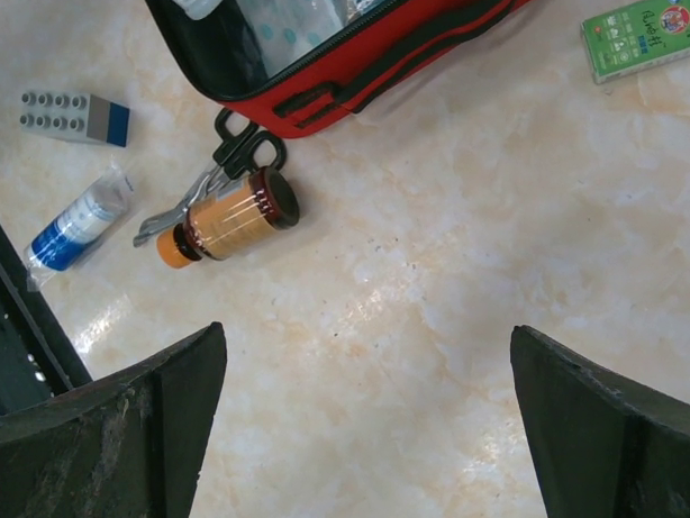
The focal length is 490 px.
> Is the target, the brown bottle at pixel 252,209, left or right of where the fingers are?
Left.
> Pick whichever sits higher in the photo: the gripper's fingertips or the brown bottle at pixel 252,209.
The brown bottle at pixel 252,209.
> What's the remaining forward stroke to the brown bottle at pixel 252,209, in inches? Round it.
6 in.
